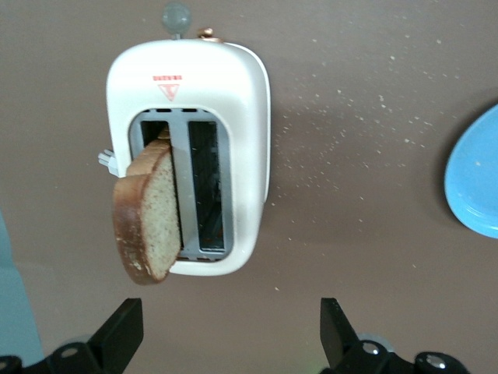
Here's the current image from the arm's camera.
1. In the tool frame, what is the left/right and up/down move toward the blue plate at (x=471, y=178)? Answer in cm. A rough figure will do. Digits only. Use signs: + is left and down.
[-30, -6]
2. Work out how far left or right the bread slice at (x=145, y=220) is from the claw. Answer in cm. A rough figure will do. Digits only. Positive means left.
7
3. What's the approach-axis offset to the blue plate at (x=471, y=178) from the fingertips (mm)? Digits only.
235
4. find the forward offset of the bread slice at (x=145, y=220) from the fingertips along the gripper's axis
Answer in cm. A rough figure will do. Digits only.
6
